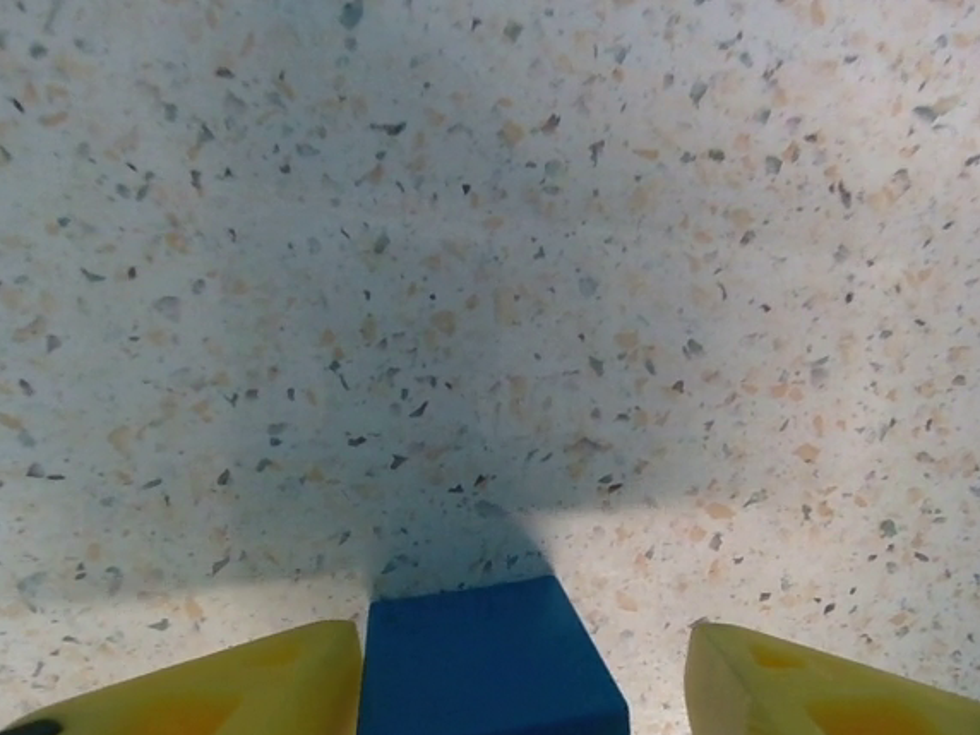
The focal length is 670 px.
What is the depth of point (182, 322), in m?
0.099
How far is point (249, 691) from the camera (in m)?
0.070
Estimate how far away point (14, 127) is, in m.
0.091
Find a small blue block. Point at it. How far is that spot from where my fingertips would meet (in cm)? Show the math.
Where the fingertips would meet: at (522, 655), depth ≈ 9.3 cm
Small blue block: at (492, 718), depth ≈ 7.7 cm
Forward = object depth - fingertip depth = 7.7 - 9.3 = -1.6 cm
Right of the fingertips ≈ -0.4 cm
Down from the fingertips ≈ 0.2 cm
Straight-line distance = sqrt(forward^2 + right^2 + down^2) = sqrt((-1.6)^2 + (-0.4)^2 + 0.2^2) = 1.7 cm
